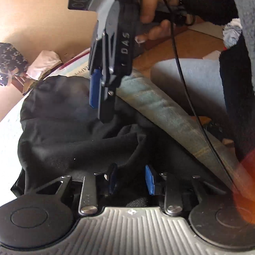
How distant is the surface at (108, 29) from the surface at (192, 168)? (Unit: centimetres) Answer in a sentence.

The estimated distance from the surface at (108, 29) to the surface at (192, 168) is 16.6 cm.

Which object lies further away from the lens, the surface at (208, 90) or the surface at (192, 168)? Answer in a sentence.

Comparing the surface at (192, 168) and the surface at (208, 90), the more distant object is the surface at (208, 90).

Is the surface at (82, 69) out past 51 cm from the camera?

no

